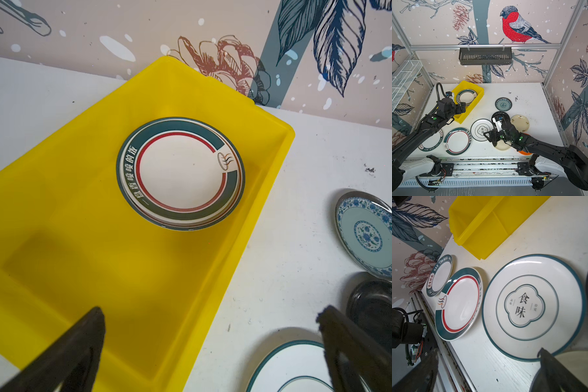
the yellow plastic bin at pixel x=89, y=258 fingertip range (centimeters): 24.2
